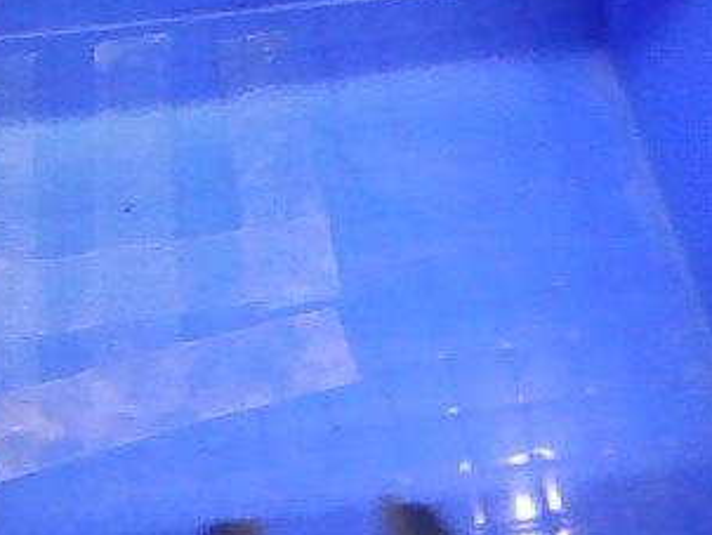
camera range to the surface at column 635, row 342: 392 mm
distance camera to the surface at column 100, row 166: 428 mm
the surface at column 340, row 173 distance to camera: 428 mm
